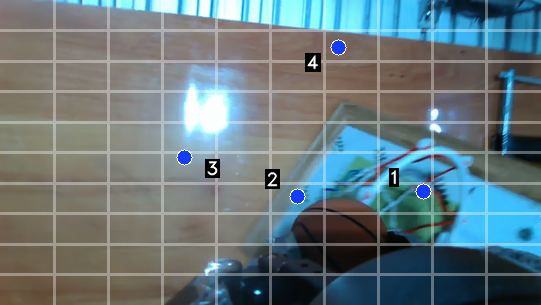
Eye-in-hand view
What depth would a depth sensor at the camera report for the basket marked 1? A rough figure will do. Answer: 0.42m
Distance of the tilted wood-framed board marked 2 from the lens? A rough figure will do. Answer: 0.53m
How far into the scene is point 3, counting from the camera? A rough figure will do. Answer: 0.55m
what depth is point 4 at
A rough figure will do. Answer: 0.57m
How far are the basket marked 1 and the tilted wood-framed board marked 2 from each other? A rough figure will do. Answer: 0.17m
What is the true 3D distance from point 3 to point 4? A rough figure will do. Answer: 0.28m
